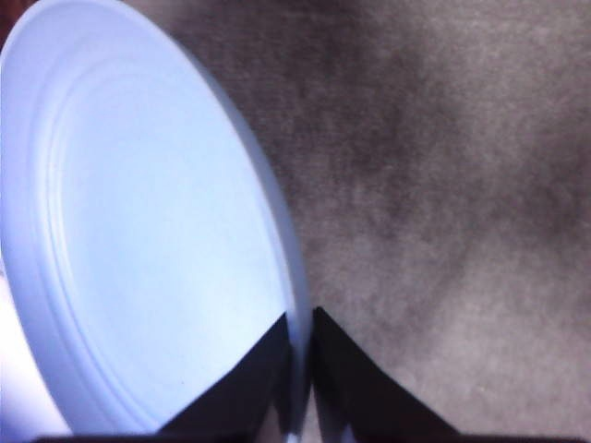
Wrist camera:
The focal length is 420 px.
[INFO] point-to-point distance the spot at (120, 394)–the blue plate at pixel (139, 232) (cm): 8.7
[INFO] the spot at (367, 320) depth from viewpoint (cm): 17.3
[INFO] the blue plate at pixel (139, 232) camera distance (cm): 17.8
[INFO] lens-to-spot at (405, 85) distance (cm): 15.4
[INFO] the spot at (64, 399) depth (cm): 20.6
